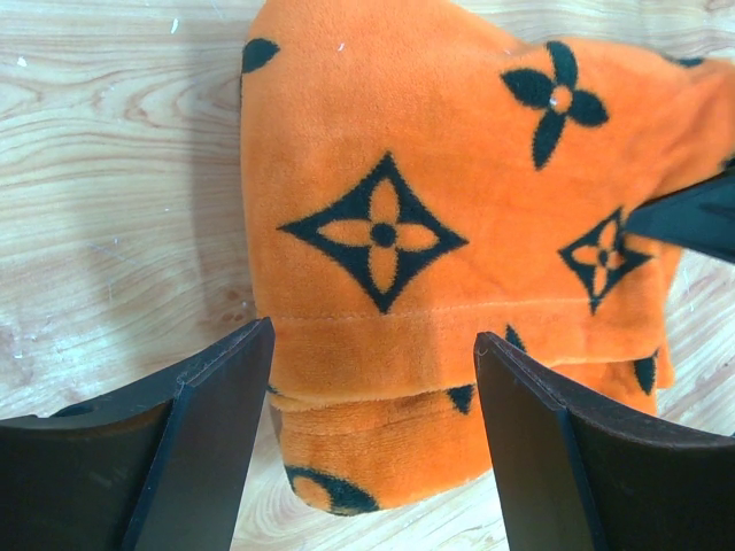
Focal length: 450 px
Compared to the spot at pixel (296, 86), how much farther from the lens is the spot at pixel (466, 518), in millimetres? Answer in JSON.
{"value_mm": 127}
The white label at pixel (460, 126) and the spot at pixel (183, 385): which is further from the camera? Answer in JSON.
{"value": null}
Give me the depth of the folded cloth at pixel (391, 207). (Unit: millimetres) Answer in JSON.
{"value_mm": 174}
